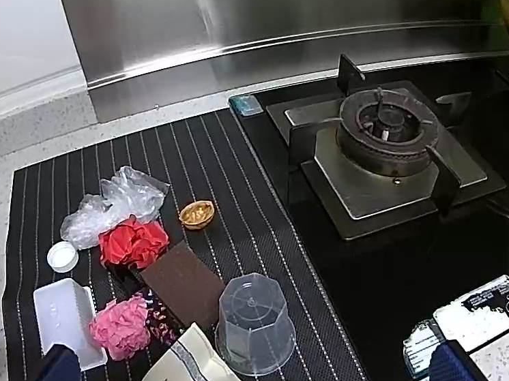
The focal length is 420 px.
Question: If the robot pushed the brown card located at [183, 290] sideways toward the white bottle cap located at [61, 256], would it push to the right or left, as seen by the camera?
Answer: left

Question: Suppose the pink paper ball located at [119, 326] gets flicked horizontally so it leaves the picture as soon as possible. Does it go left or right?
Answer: left

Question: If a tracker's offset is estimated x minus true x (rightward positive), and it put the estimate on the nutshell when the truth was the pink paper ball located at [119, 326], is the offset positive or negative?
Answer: positive

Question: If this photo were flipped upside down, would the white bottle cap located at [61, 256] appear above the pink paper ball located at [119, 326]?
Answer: no

